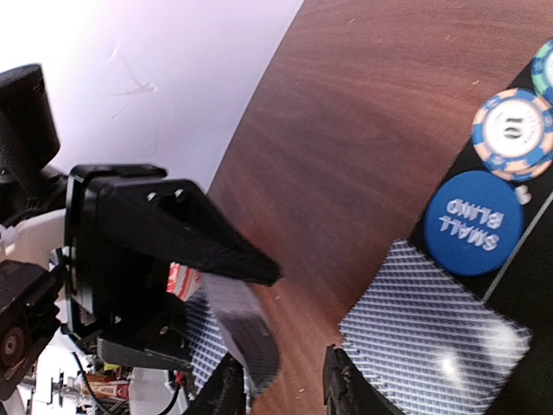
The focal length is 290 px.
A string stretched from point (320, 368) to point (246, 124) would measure 30.2 cm.
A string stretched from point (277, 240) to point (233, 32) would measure 33.0 cm.
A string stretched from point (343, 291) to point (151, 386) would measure 49.2 cm.
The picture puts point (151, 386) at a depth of 44.8 cm.
